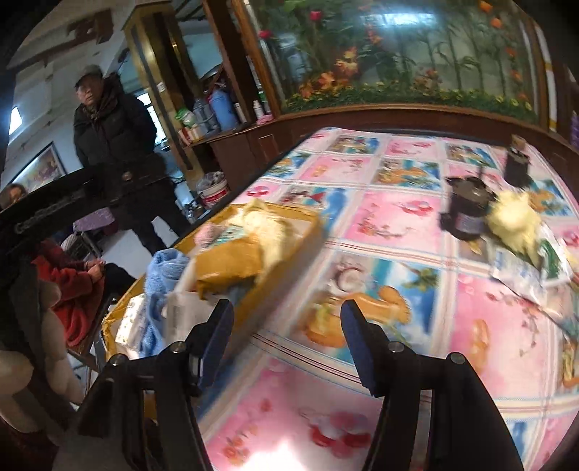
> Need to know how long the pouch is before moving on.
7.1 centimetres
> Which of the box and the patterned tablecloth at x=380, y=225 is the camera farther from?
The patterned tablecloth
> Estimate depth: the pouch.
21.0 centimetres
